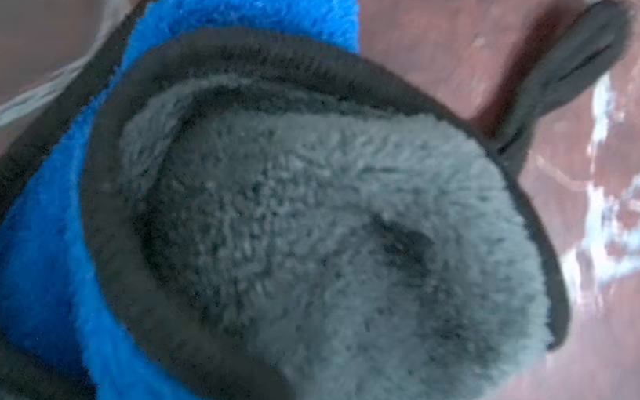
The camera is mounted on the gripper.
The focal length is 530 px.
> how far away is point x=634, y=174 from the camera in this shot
6.0 inches
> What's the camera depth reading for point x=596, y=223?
6.0 inches
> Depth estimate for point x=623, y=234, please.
6.1 inches
